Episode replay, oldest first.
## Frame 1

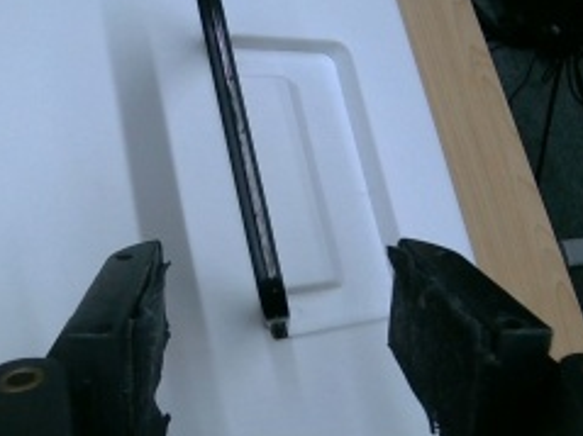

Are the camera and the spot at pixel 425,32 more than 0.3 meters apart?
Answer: Yes.
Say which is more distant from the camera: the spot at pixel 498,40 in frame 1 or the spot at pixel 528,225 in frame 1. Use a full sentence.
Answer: For the spot at pixel 498,40 in frame 1 versus the spot at pixel 528,225 in frame 1, the deeper object is the spot at pixel 498,40 in frame 1.
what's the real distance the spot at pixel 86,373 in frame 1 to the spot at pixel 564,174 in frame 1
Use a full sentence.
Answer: The real-world distance between the spot at pixel 86,373 in frame 1 and the spot at pixel 564,174 in frame 1 is approximately 1.675 meters.
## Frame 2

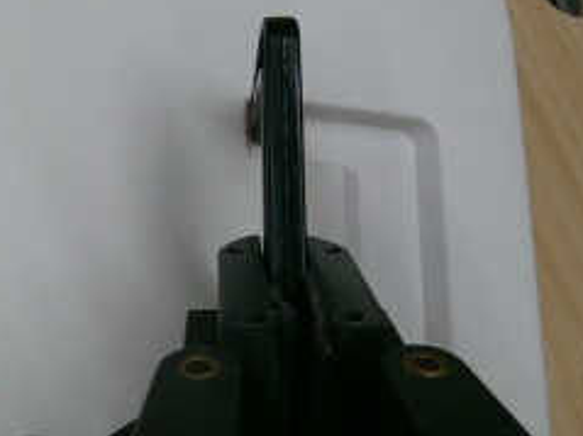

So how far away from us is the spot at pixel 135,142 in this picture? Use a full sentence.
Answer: Looking through the camera, the spot at pixel 135,142 is about 0.175 meters away.
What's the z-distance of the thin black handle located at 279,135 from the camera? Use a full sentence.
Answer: The distance from the camera to the thin black handle located at 279,135 is 0.096 meters.
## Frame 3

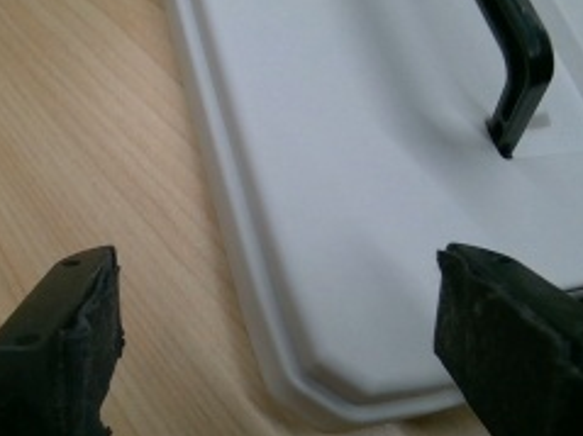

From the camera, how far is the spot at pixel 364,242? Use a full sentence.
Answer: The distance from the camera to the spot at pixel 364,242 is 0.149 meters.
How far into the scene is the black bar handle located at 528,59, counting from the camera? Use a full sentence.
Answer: The image puts the black bar handle located at 528,59 at a depth of 0.147 meters.
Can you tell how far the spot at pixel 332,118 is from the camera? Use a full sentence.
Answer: Looking through the camera, the spot at pixel 332,118 is about 0.166 meters away.
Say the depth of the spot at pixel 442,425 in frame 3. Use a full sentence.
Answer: Looking through the camera, the spot at pixel 442,425 in frame 3 is about 0.165 meters away.
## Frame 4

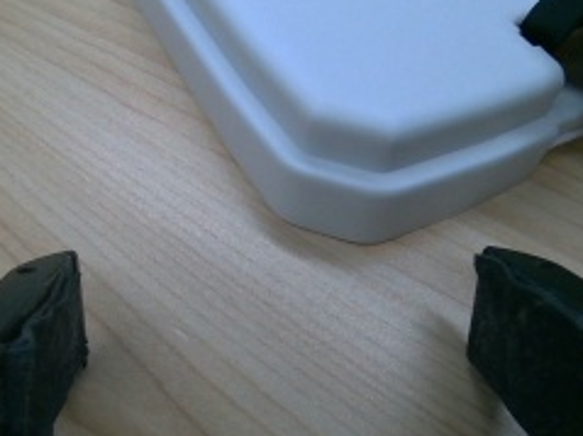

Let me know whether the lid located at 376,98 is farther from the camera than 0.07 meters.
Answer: Yes.
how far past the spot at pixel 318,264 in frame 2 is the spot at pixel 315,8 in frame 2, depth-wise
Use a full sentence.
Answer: The additional distance from the camera to the spot at pixel 315,8 in frame 2, beyond the spot at pixel 318,264 in frame 2, is 0.116 meters.
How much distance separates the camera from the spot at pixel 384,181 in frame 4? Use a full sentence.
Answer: The distance between the lens and the spot at pixel 384,181 in frame 4 is 0.104 meters.
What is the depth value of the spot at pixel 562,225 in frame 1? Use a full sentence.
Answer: Relative to the camera, the spot at pixel 562,225 in frame 1 sits at a depth of 1.477 meters.
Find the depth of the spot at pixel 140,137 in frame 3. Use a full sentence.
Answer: The z-distance from the camera to the spot at pixel 140,137 in frame 3 is 0.176 meters.
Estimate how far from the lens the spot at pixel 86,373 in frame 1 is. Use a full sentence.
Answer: The camera is separated from the spot at pixel 86,373 in frame 1 by 0.065 meters.
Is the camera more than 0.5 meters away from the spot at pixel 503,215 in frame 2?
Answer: No.
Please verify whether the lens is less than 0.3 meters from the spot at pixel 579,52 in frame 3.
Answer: Yes.
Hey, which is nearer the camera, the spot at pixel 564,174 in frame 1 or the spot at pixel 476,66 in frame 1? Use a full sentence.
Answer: Of the spot at pixel 564,174 in frame 1 and the spot at pixel 476,66 in frame 1, nearest the camera position is the spot at pixel 476,66 in frame 1.
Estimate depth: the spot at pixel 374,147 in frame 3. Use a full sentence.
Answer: From the lens, the spot at pixel 374,147 in frame 3 is about 0.165 meters away.
